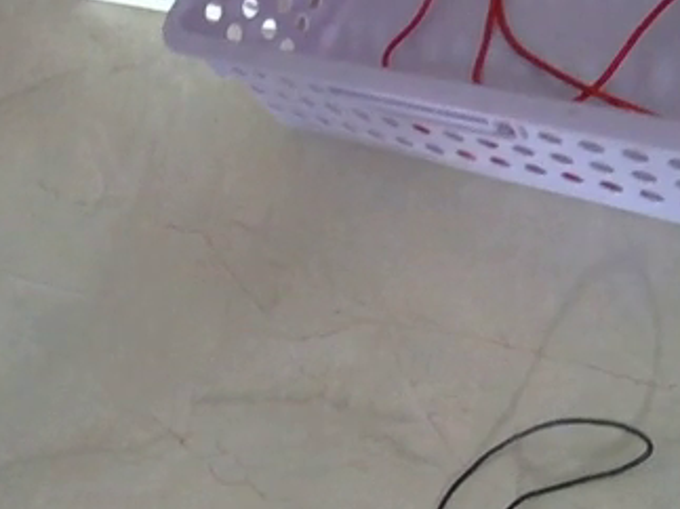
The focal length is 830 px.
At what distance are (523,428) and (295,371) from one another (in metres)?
0.101

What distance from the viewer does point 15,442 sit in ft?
1.327

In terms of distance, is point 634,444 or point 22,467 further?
point 22,467

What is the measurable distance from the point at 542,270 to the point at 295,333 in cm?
10.8

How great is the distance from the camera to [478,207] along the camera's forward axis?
34.0 centimetres

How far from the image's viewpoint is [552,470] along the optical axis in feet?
0.922

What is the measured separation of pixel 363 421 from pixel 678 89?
178 mm

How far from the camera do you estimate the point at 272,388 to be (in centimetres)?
34.9

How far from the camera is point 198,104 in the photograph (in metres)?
0.448

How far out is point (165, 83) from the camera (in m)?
0.469

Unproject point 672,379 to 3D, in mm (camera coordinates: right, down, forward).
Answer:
(113, 42, 275)

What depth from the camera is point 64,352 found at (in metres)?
0.416

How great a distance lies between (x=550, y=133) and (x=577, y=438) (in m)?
0.105

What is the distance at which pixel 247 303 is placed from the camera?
0.374 metres

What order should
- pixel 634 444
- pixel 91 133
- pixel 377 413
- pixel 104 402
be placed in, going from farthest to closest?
pixel 91 133 → pixel 104 402 → pixel 377 413 → pixel 634 444

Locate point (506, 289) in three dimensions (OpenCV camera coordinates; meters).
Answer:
(0.064, 0.014, 0.318)

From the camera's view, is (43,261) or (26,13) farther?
(26,13)

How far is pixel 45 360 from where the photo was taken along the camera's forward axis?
420 mm

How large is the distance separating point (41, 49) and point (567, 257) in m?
0.386

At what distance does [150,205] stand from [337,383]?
0.158 metres

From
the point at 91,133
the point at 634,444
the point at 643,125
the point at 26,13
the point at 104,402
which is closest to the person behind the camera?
the point at 643,125

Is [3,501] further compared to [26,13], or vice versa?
[26,13]

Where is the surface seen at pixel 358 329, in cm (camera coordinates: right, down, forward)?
(0.8, 3.1, 34.2)
